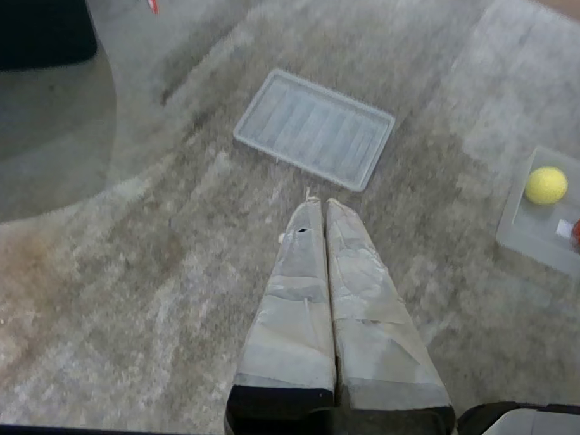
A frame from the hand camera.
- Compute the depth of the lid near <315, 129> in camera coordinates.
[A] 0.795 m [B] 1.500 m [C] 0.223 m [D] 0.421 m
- [A] 0.795 m
